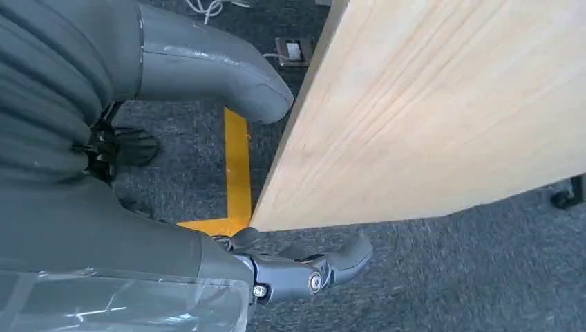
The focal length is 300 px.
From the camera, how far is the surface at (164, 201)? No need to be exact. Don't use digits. seven hundred twenty-nine millimetres
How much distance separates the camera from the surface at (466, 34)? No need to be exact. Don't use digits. one hundred seventy-three millimetres
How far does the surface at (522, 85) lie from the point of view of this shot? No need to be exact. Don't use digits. two hundred thirty-three millimetres
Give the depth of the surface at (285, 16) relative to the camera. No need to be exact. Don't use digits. one thousand two millimetres
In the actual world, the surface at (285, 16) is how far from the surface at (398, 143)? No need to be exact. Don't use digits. eight hundred fifty millimetres
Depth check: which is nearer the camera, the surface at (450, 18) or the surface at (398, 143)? the surface at (450, 18)
